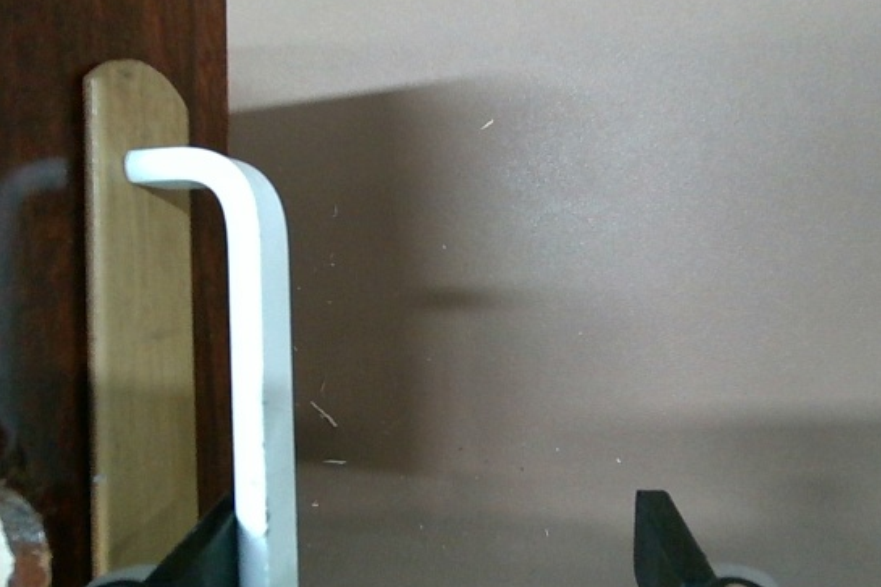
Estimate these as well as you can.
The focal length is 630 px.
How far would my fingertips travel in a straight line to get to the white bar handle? approximately 3.5 inches
